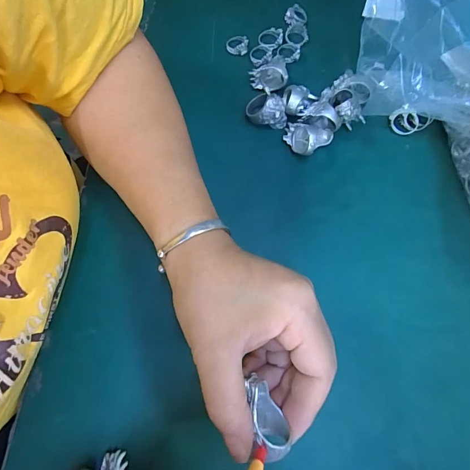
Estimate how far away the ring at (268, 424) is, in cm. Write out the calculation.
Opposite edges: (254, 374), (270, 463)
True span ≈ 4.6 cm
Span in pixels = √((270 - 254)² + (463 - 374)²) = 90 px
Focal length ≈ 340 px
Depth = focal length · true span / span in pixels = 340 · 4.6 / 90 = 17.4 cm
